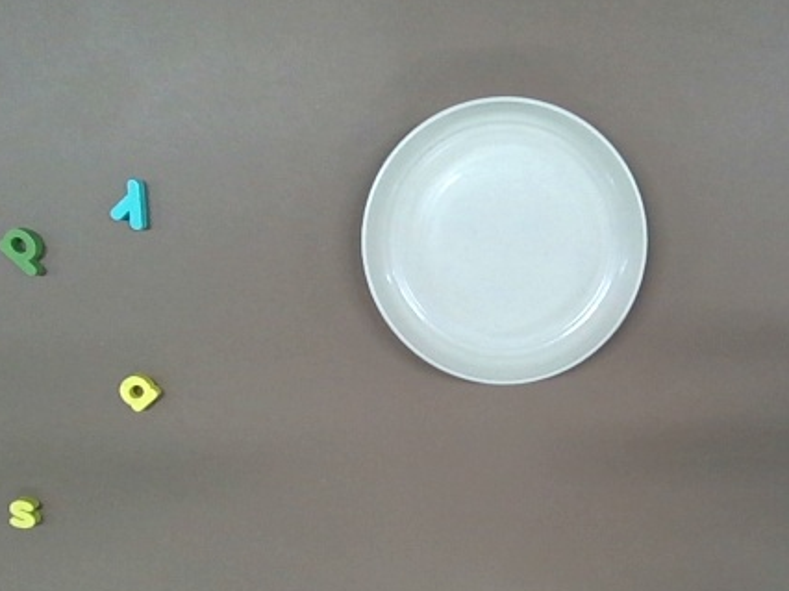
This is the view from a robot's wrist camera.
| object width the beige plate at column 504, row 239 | 0.199 metres. |
